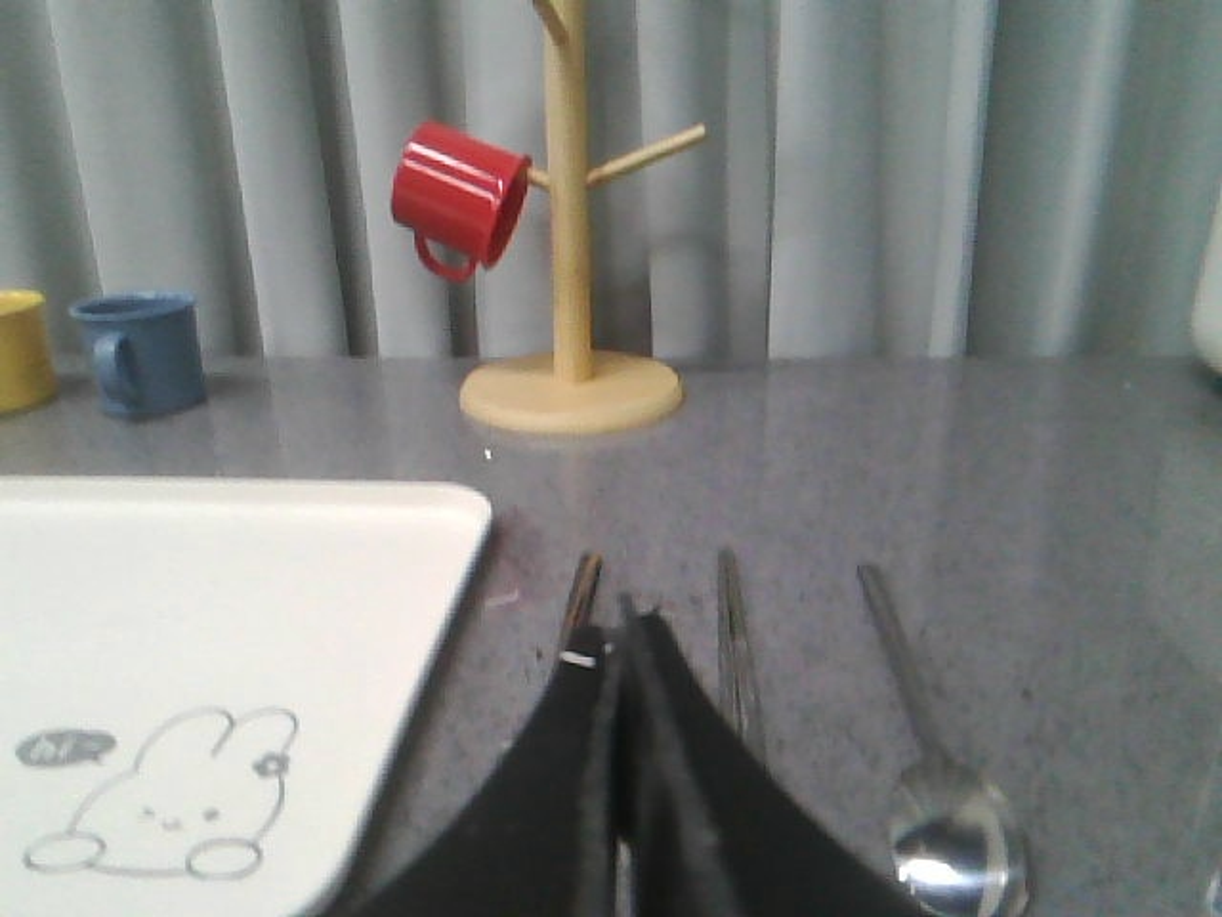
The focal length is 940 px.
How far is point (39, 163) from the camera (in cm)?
72.5
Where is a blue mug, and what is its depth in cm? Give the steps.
Location: (142, 339)
Edges: (130, 292), (145, 415)
Size in the image = √((145 − 130)² + (415 − 292)²) = 124 px
Physical size ≈ 8.6 cm
Depth = focal length × physical size / size in the image = 940 × 8.6 / 124 = 65.2 cm
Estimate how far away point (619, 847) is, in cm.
8.8
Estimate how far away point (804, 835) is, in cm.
7.0
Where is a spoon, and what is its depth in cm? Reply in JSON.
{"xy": [957, 839], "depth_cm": 26.6}
